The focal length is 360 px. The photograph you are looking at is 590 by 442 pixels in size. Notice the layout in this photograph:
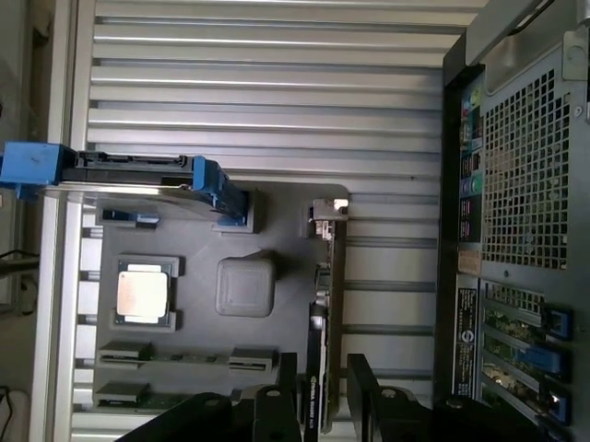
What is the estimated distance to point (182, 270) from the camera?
0.324m

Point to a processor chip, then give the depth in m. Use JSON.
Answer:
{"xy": [144, 294], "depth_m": 0.309}

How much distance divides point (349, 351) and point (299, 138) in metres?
0.199

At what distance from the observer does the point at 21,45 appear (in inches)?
42.44

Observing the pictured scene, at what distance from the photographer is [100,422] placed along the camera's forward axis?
1.070ft

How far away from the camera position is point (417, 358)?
32.5cm

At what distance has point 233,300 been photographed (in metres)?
0.183

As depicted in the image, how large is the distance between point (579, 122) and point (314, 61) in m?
0.225

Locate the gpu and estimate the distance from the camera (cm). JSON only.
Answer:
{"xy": [328, 294], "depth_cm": 25.1}

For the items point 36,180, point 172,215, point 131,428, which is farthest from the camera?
point 131,428

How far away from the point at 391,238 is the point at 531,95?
0.154 metres

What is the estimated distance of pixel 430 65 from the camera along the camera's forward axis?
33.4 cm

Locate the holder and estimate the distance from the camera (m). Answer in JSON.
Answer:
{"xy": [277, 208], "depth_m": 0.327}

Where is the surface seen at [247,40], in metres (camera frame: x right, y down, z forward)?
(-0.044, -0.173, 0.339)

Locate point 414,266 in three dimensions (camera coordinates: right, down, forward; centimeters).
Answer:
(10.9, 3.7, 32.9)

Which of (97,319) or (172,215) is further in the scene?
(97,319)

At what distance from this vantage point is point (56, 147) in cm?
17.2

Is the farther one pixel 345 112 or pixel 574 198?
pixel 345 112

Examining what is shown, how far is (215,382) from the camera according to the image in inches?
12.47

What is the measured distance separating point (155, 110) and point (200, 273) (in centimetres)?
15.8
